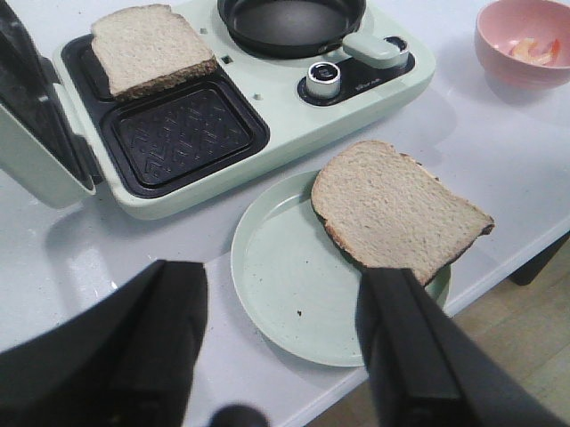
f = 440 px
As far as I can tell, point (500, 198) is 42.9cm from the camera.
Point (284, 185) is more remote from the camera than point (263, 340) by 6.6cm.
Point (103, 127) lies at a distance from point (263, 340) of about 24.2cm.
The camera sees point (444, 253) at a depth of 35.4cm.
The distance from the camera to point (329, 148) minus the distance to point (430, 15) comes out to -14.3cm.
